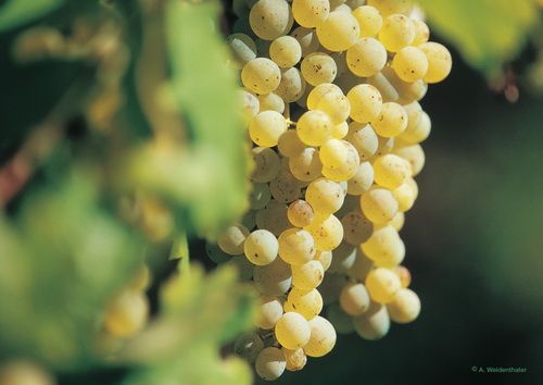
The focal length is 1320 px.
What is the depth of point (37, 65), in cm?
37.2
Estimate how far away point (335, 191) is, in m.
0.491
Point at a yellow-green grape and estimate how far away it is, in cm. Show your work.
Pixel: (126, 313)
Edge pixels: (111, 334), (141, 293)
Size in pixels = √((141 − 111)² + (334 − 293)²) = 51 px
True size ≈ 1.4 cm
Depth = focal length × true size ÷ size in pixels = 1320 × 1.4 ÷ 51 = 36.2 cm
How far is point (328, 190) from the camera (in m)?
0.489
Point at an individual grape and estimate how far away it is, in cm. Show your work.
Pixel: (320, 337)
Edge pixels: (316, 356), (324, 318)
Size in pixels = √((324 − 316)² + (356 − 318)²) = 39 px
True size ≈ 1.5 cm
Depth = focal length × true size ÷ size in pixels = 1320 × 1.5 ÷ 39 = 50.8 cm
